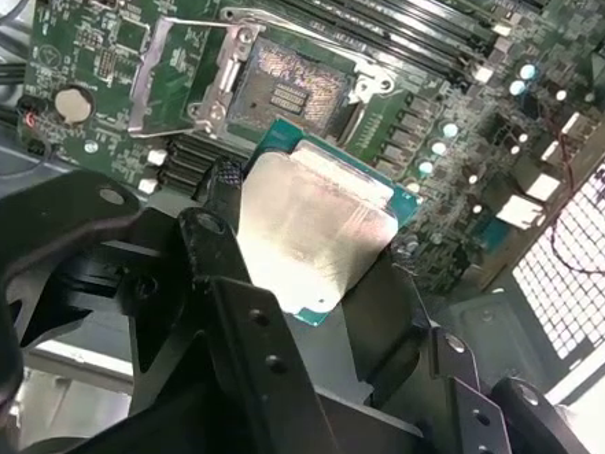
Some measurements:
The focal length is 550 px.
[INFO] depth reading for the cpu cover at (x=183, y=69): 12.0 inches.
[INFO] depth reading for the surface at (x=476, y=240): 14.5 inches.
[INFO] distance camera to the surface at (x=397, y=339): 4.9 inches.
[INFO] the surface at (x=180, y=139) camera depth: 12.7 inches.
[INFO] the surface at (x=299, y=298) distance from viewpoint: 5.7 inches.
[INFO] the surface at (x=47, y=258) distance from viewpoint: 3.2 inches.
